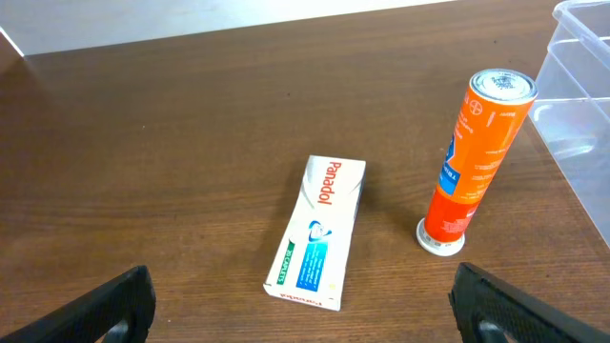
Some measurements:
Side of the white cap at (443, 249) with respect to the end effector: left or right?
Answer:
Right.
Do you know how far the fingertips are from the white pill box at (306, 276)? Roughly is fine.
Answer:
11 centimetres.
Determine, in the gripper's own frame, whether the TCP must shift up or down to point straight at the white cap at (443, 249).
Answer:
Down.
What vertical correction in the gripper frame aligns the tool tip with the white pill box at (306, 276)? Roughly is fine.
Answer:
Down by 8 centimetres.
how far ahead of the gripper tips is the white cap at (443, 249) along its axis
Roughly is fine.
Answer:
11 centimetres.
